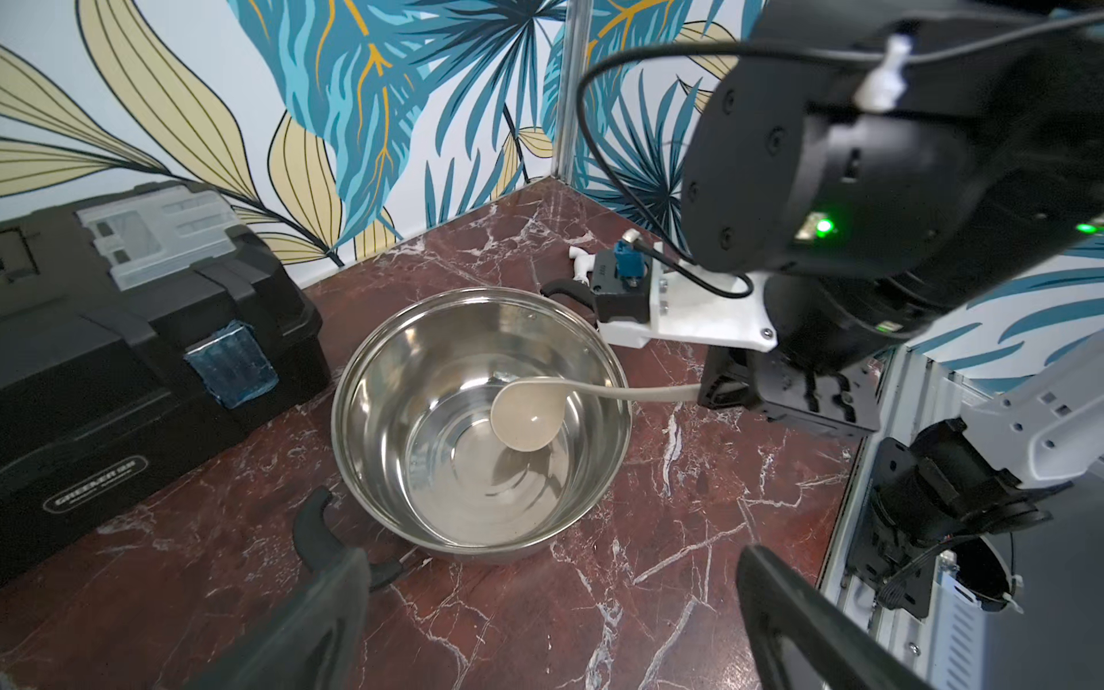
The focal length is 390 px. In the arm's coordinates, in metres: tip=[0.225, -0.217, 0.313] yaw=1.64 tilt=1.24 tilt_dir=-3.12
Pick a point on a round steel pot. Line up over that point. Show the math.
Round steel pot: at (473, 499)
Going straight down, the gripper lands at: (502, 684)
Gap right in the image ≈ -0.041 m
Gap up in the image ≈ 0.140 m
Image right, in the arm's axes = (cos(yaw), sin(yaw)) = (cos(1.64), sin(1.64)) = (-0.069, 0.998)
Image up, in the arm's axes = (-sin(yaw), cos(yaw)) = (-0.998, -0.069)
Move = gap right * image right + gap up * image up = -0.041 * (-0.069, 0.998) + 0.140 * (-0.998, -0.069) = (-0.137, -0.051) m
New position = tip + move = (0.225, -0.217) + (-0.137, -0.051) = (0.088, -0.268) m
Length of the move = sqrt((-0.137)^2 + (-0.051)^2) = 0.146 m
Lined up already (within 0.02 m)? 0.146 >= 0.02, so no
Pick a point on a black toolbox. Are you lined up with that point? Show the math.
Black toolbox: at (144, 375)
Going straight down, the gripper lands at: (502, 684)
Gap right in the image ≈ -0.301 m
Gap up in the image ≈ 0.165 m
Image right, in the arm's axes = (cos(yaw), sin(yaw)) = (cos(1.64), sin(1.64)) = (-0.069, 0.998)
Image up, in the arm's axes = (-sin(yaw), cos(yaw)) = (-0.998, -0.069)
Move = gap right * image right + gap up * image up = -0.301 * (-0.069, 0.998) + 0.165 * (-0.998, -0.069) = (-0.144, -0.312) m
New position = tip + move = (0.225, -0.217) + (-0.144, -0.312) = (0.081, -0.529) m
Length of the move = sqrt((-0.144)^2 + (-0.312)^2) = 0.344 m
Lined up (within 0.02 m)? 0.344 >= 0.02, so no
